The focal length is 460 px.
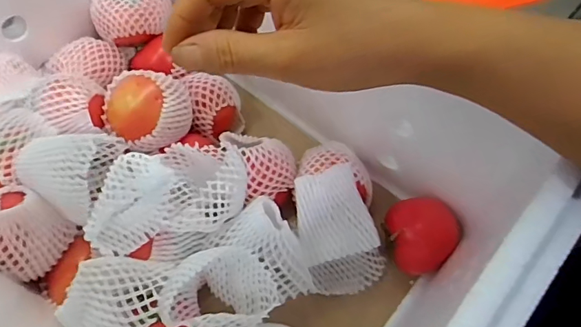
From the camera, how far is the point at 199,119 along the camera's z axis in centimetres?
47.7

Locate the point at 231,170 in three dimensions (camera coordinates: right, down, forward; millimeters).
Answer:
(-49, 5, 388)

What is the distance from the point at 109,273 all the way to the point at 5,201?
0.116 metres

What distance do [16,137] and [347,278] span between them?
0.327 meters

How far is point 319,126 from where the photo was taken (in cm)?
51.4

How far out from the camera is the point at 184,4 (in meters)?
0.213

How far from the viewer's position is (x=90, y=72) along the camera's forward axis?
0.477 meters

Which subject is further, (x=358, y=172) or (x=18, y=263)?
(x=358, y=172)

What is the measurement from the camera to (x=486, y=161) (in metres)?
0.330

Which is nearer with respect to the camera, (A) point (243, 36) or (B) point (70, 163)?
(A) point (243, 36)

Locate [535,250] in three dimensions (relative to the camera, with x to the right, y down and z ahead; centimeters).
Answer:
(12.3, 4.4, 23.1)

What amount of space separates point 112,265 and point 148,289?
3.2 cm

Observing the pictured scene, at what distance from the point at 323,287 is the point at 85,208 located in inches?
8.95

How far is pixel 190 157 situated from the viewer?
17.05 inches

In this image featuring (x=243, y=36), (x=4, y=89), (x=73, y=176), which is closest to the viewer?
(x=243, y=36)

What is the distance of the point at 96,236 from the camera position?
1.217ft

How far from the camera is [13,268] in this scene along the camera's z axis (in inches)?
14.48

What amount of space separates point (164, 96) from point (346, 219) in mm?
203

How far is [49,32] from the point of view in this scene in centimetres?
48.8

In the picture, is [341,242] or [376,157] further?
[376,157]

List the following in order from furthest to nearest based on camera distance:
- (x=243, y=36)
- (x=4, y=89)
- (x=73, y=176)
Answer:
(x=4, y=89)
(x=73, y=176)
(x=243, y=36)

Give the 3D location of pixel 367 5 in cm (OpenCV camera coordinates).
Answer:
(3.4, -6.9, 20.3)

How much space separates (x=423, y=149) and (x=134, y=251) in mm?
258
